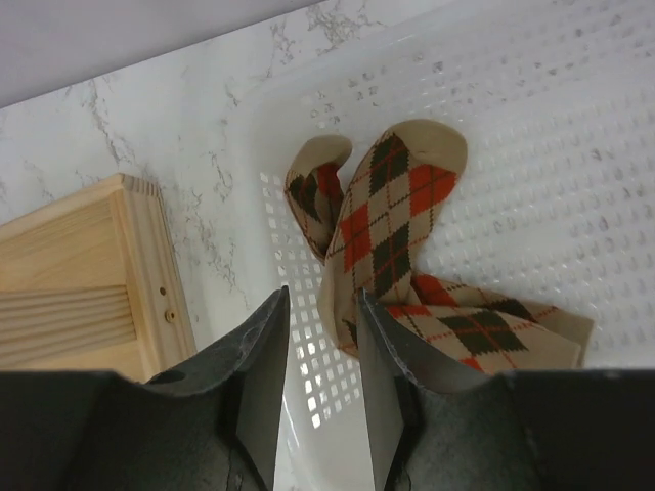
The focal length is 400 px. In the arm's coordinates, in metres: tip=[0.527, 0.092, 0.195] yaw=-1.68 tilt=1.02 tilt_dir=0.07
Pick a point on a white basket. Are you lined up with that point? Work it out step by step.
White basket: at (544, 82)
Spot straight below the gripper: (384, 299)
Gap right in the picture ≈ 0.126 m
Gap up in the picture ≈ 0.160 m
Picture right, in the arm's axes = (cos(yaw), sin(yaw)) = (cos(-1.68), sin(-1.68)) = (-0.109, -0.994)
Picture up, in the arm's axes = (-sin(yaw), cos(yaw)) = (0.994, -0.109)
Move = gap right · picture right + gap up · picture up = 0.126 · (-0.109, -0.994) + 0.160 · (0.994, -0.109) = (0.145, -0.143) m
Goal = tip + move = (0.527, 0.092) + (0.145, -0.143) = (0.672, -0.051) m
Distance to move = √(0.145² + (-0.143)²) = 0.204 m
Lined up (within 0.02 m)? 0.204 ≥ 0.02, so no
